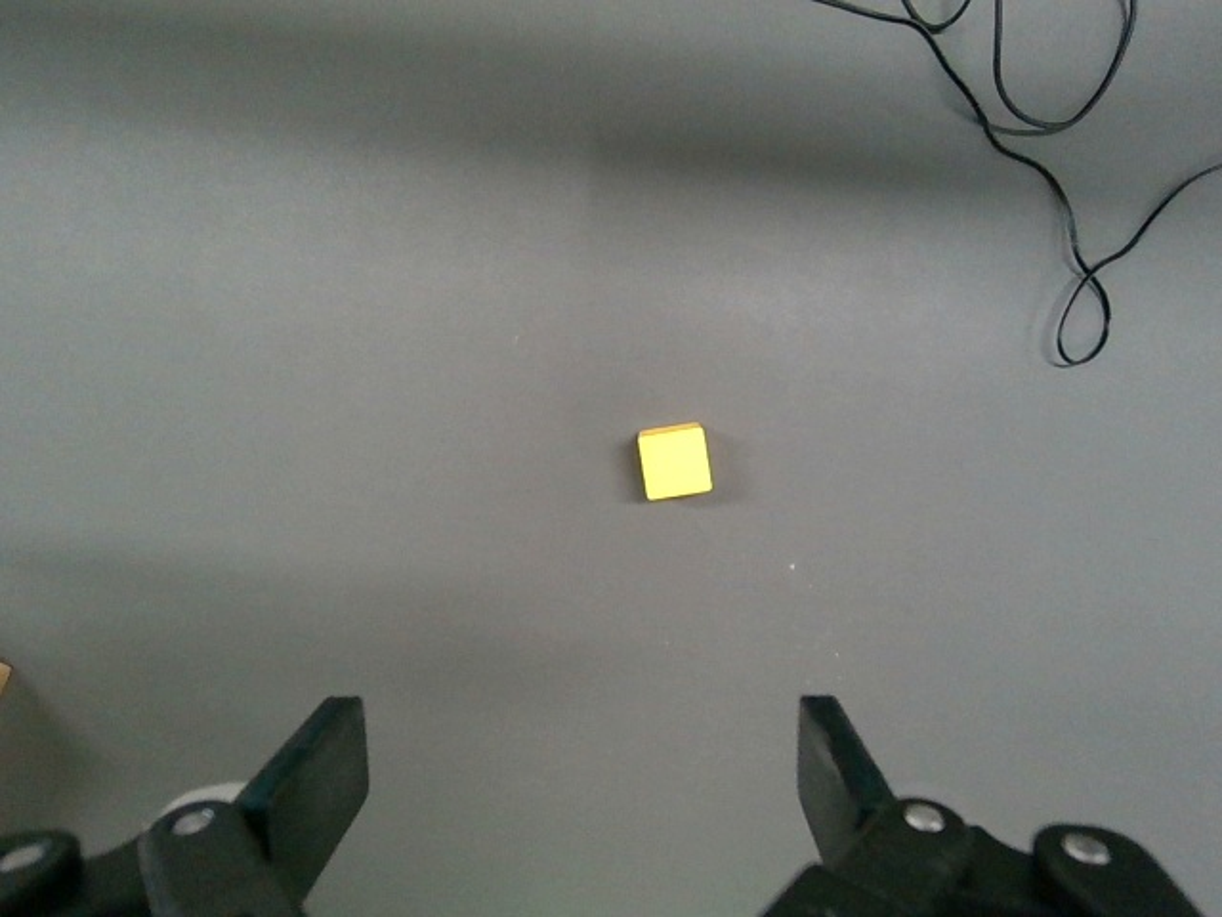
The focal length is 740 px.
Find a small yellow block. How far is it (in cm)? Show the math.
Location: (673, 449)
Endpoints: (669, 426), (680, 496)
Apparent span = sqrt((680 - 669)^2 + (496 - 426)^2) = 71 px
True span ≈ 5.4 cm
Depth = focal length * true span / apparent span = 740 * 5.4 / 71 = 56.3 cm
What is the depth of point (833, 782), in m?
0.122
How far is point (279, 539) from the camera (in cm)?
64.1
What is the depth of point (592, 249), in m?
0.600
